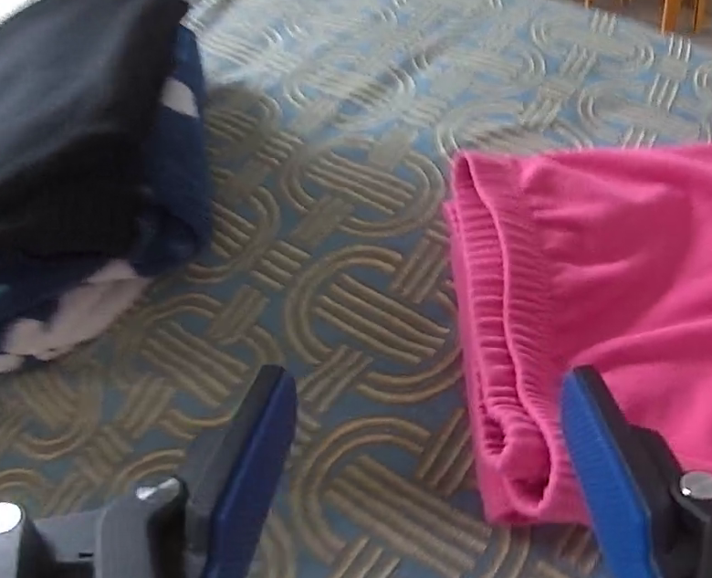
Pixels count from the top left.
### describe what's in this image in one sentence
A gripper with blue-padded fingers is over a patterned fabric surface, with a folded pink garment on the right and a stack of dark folded fabric on the left.

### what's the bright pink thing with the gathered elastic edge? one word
Clothing

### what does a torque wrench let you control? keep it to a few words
How tightly a fastener is turned

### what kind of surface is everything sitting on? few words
Patterned fabric with interlaced bands

### I want the one farther from the camera, the spot at 143,518 or the bed located at 358,173.
the bed located at 358,173

